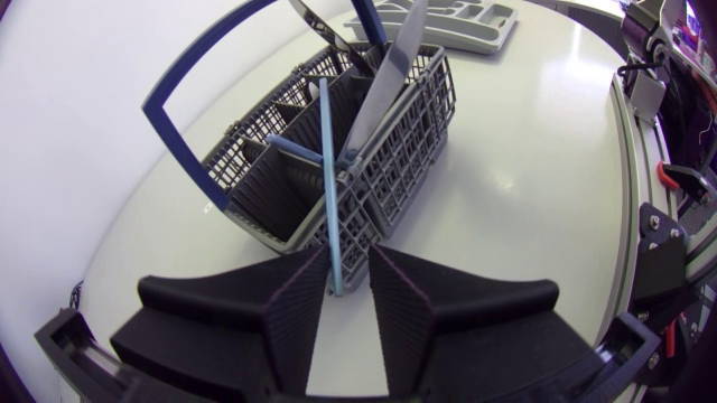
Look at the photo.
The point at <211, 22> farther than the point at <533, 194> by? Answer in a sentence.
It's 33.0cm farther away.
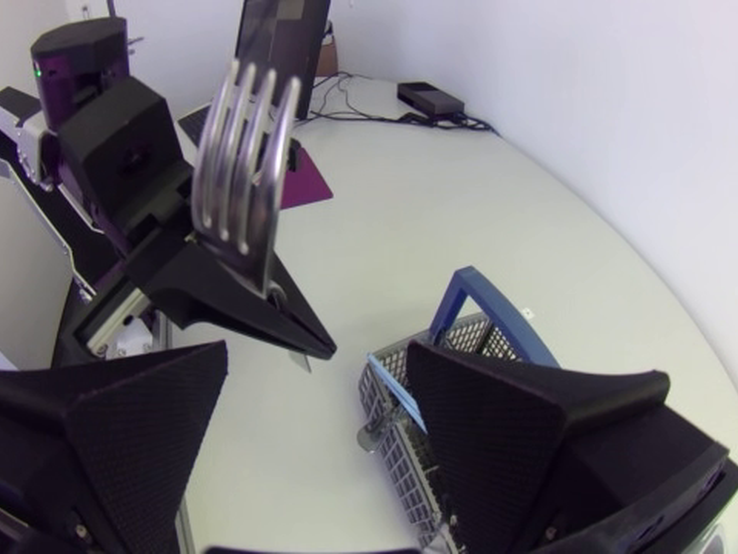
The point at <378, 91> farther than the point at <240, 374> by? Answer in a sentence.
It's 77.6cm farther away.
